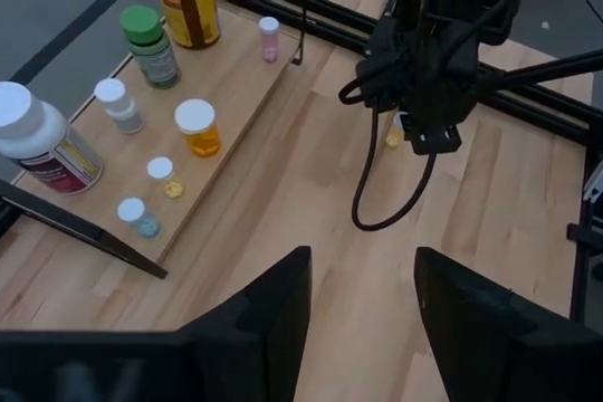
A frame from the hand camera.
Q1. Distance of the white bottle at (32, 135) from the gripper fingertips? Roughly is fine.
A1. 39cm

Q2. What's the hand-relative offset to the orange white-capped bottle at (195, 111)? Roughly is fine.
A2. left 18cm, up 1cm and forward 34cm

